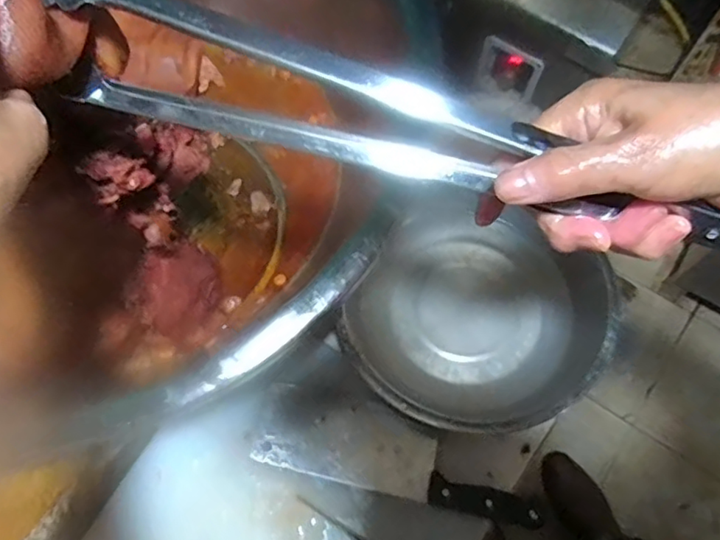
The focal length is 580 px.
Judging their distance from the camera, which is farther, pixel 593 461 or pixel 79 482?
pixel 593 461

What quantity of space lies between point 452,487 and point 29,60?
0.496 meters

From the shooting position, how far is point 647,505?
1.201 meters

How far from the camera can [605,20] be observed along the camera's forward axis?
114.8 cm

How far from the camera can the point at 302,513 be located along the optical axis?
1.895 feet

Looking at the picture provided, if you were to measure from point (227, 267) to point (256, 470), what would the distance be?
220 millimetres

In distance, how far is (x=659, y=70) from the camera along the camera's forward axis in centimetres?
175.9

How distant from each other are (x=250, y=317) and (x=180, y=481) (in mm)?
185

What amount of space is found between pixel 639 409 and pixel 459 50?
89.8cm

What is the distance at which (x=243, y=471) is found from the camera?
1.966 feet

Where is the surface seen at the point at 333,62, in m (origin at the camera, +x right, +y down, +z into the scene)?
(-0.013, -0.097, 0.274)

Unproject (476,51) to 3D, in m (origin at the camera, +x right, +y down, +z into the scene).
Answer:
(0.263, -0.493, 1.328)

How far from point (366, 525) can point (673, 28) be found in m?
1.694

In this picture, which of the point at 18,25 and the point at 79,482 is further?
the point at 79,482

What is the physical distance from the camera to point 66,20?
281 mm

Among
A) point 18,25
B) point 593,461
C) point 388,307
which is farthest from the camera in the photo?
point 593,461

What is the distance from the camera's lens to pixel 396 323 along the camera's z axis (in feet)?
2.125

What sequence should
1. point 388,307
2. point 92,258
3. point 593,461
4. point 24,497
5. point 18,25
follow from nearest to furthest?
point 18,25
point 92,258
point 388,307
point 24,497
point 593,461

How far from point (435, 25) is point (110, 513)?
1156mm

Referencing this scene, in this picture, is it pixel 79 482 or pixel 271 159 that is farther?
pixel 271 159

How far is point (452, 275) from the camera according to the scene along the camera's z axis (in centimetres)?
67.7

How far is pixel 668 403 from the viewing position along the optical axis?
51.13 inches

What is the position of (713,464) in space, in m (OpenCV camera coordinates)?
(0.747, 0.412, 1.250)
